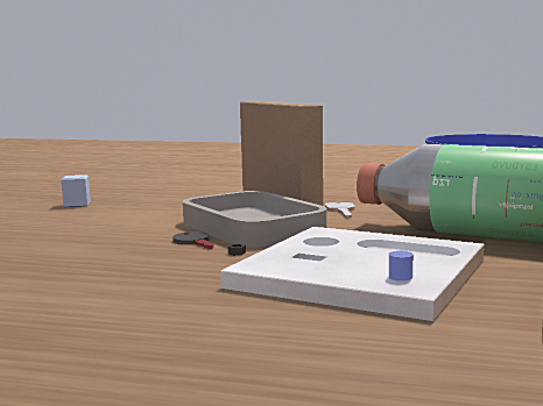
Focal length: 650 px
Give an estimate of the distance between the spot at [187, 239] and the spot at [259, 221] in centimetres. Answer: 5.2 centimetres.
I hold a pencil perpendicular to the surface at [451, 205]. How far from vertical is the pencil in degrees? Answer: 80 deg.
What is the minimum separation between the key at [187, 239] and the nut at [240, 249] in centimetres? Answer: 1.4 centimetres.
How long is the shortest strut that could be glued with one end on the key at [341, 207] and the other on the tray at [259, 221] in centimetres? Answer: 3.6 centimetres.
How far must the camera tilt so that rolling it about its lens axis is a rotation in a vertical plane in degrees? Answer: 11 deg.
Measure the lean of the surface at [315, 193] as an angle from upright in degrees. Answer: 0 deg.
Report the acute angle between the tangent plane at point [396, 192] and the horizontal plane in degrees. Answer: 88 deg.
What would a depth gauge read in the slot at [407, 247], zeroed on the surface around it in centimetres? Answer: 0.4 centimetres.
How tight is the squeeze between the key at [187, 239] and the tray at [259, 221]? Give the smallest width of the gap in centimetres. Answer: 0.5 centimetres.
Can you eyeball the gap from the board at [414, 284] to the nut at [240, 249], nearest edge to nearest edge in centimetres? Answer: 2.4 centimetres.
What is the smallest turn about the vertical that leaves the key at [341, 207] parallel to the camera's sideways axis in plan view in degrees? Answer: 87 deg.
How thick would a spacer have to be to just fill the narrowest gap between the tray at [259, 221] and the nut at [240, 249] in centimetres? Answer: 1.0 centimetres.
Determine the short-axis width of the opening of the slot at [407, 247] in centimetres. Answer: 2.2 centimetres.
